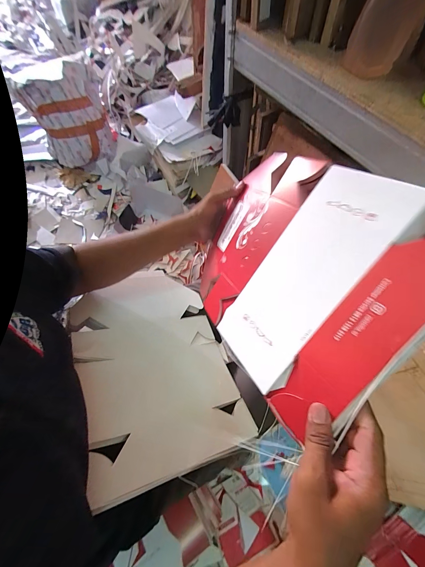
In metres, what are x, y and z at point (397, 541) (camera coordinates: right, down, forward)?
(0.413, 0.576, 0.557)

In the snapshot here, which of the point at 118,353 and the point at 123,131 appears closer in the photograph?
the point at 118,353

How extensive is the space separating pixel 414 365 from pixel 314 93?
1.720 feet

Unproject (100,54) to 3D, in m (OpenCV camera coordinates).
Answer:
(-0.779, -1.587, 1.736)

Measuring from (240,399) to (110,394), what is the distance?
23.1cm

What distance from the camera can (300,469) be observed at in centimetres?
21.4

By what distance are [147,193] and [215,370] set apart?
106.3 cm

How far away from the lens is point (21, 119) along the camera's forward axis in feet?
5.57

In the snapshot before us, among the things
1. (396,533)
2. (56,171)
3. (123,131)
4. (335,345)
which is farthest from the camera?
(123,131)

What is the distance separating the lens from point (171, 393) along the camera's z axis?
1.400 feet

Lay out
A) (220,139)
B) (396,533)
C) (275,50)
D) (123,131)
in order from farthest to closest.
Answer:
(123,131), (220,139), (396,533), (275,50)

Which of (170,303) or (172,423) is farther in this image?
(170,303)

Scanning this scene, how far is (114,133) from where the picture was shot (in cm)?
154.6

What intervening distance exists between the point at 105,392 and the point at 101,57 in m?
2.27

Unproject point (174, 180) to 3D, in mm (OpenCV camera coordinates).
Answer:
(-191, -512, 1237)

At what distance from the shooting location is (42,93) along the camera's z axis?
3.825 ft

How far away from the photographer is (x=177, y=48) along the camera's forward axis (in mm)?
1426

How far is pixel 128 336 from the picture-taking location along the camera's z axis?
0.48 metres

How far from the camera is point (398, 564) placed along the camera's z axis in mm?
532

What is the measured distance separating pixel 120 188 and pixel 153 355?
1.15 m

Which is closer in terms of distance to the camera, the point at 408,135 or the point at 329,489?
the point at 329,489

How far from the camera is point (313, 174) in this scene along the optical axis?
334 mm

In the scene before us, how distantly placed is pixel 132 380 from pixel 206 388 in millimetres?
133
